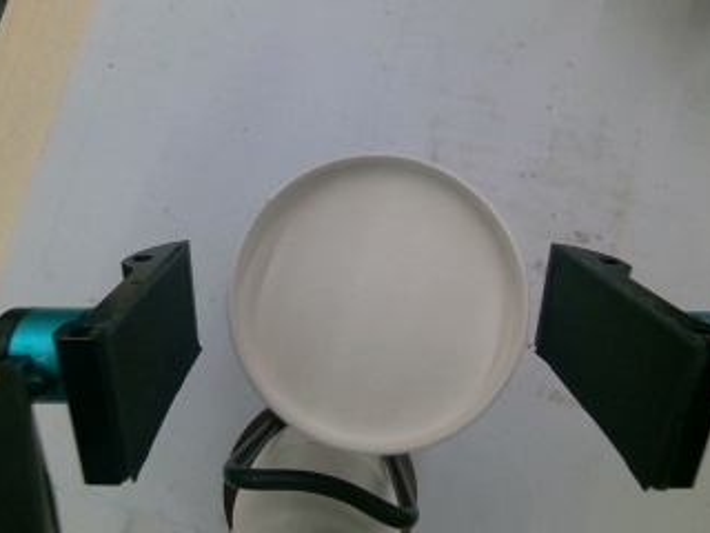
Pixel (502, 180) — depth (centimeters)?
30.1 cm.
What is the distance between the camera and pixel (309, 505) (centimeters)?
15.9 cm.
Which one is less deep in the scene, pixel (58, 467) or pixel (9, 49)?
Pixel (58, 467).
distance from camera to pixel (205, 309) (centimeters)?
28.5 cm.
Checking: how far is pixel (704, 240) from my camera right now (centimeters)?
30.1 cm.
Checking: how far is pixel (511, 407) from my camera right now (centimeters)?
28.5 cm.
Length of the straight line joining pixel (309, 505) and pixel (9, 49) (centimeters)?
35.6 cm.
